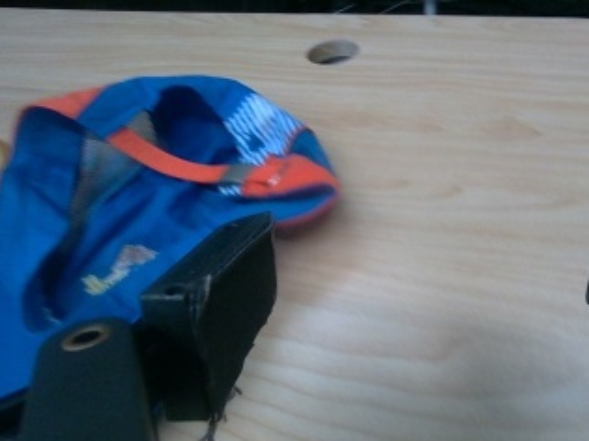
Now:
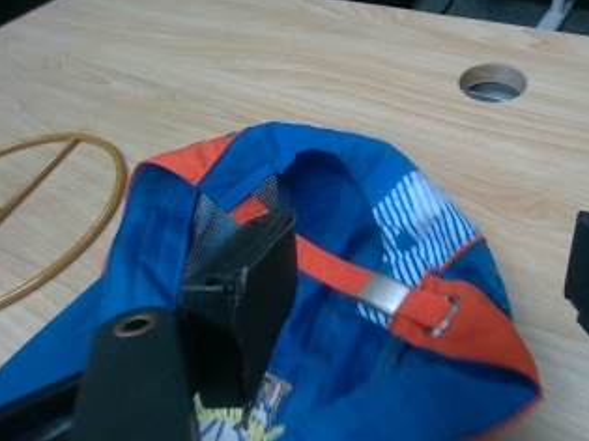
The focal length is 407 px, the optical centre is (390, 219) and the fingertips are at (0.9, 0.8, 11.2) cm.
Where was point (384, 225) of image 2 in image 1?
[235, 133]
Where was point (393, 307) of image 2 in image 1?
[244, 179]
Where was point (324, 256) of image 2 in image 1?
[192, 165]
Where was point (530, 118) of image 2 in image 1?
[360, 70]
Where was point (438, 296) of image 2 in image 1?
[277, 165]
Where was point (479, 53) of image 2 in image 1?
[324, 35]
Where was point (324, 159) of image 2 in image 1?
[185, 97]
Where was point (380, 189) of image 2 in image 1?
[230, 109]
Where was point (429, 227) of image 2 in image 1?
[268, 127]
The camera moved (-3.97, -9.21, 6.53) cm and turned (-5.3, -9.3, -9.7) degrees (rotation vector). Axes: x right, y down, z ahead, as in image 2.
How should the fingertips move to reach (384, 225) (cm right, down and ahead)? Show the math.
In image 1: (235, 133)
Lens distortion: small
With the camera's turn undone = (235, 133) rotated by (5.3, 9.3, 9.7) degrees = (323, 78)
Parallax in y = 78 - 225 = -147 px
Pixels from centre = 78 - 219 = -141 px
Depth = (focal length * move down - pixels from centre * move ahead) / parallax = (407 * (-9.21) - (-141) * 6.53) / (-147) = (-3748.47 - (-920.73)) / (-147) = -2827.74 / (-147) = 19.2 cm
Right of the camera = (x - centre x) * depth / focal length = (384 - 390) * 19.2 / 407 = -0.3 cm
Down from the camera = (y - centre y) * depth / focal length = (225 - 219) * 19.2 / 407 = 0.3 cm
From the fingertips = (right, down, depth) - fingertips = (-0.3, 0.3, 19.2) - (0.9, 0.8, 11.2) = (-1.2, -0.5, 8.0) cm
If I closed now, would that point be between the fingertips? no
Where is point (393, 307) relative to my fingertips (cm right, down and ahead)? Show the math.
In image 1: (244, 179)
Lens distortion: small
With the camera's turn undone = (244, 179) rotated by (5.3, 9.3, 9.7) degrees = (325, 125)
Parallax in y = 125 - 307 = -182 px
Pixels from centre = 125 - 219 = -94 px
Depth = (focal length * move down - pixels from centre * move ahead) / parallax = (407 * (-9.21) - (-94) * 6.53) / (-182) = (-3748.47 - (-613.82)) / (-182) = -3134.65 / (-182) = 17.2 cm
Right of the camera = (x - centre x) * depth / focal length = (393 - 390) * 17.2 / 407 = 0.1 cm
Down from the camera = (y - centre y) * depth / focal length = (307 - 219) * 17.2 / 407 = 3.7 cm
From the fingertips = (right, down, depth) - fingertips = (0.1, 3.7, 17.2) - (0.9, 0.8, 11.2) = (-0.8, 2.9, 6.0) cm
If I closed now, would that point be between the fingertips? no
